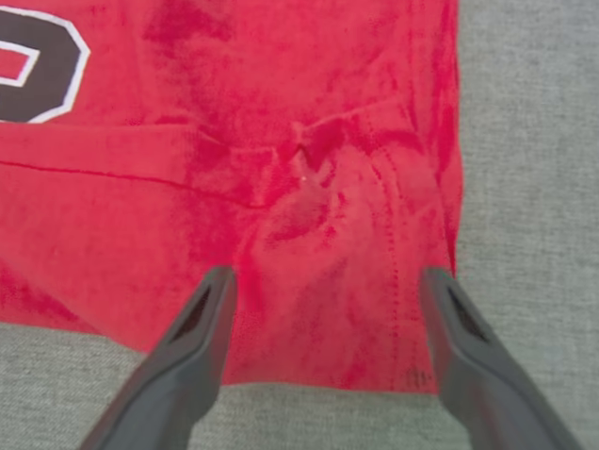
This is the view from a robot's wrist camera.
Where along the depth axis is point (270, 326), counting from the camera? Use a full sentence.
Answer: From where the picture was taken, point (270, 326) is about 12.4 centimeters away.
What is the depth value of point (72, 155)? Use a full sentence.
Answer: From where the picture was taken, point (72, 155) is about 14.2 centimeters away.
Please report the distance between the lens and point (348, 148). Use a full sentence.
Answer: The distance between the lens and point (348, 148) is 14.1 centimeters.
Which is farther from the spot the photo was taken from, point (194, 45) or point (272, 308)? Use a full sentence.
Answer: Between point (194, 45) and point (272, 308), the greater distance from the camera belongs to point (194, 45).
